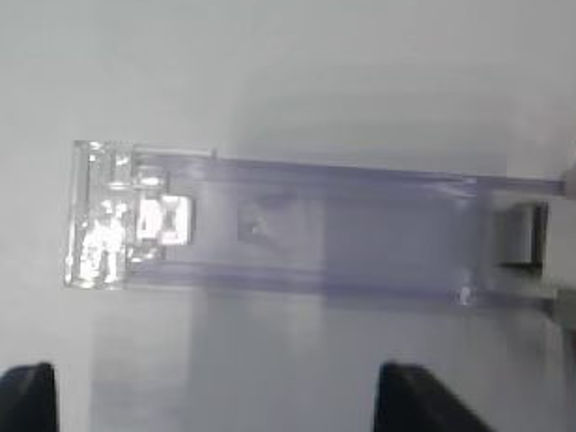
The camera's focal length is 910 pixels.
camera range to the spot at column 262, row 281 = 0.241 metres
the spot at column 483, row 27 / the spot at column 262, row 281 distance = 0.089 metres
the spot at column 124, row 92 to the spot at column 459, row 176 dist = 0.091 metres
3D dist the spot at column 40, row 81 to the spot at column 432, row 305 = 0.119 metres
the spot at column 432, row 305 z distance from camera = 0.244 metres
the spot at column 545, row 64 depth estimate = 0.247 metres
measured depth of the spot at column 483, row 27 = 0.246 metres
the spot at column 124, row 92 camera depth = 0.239 metres
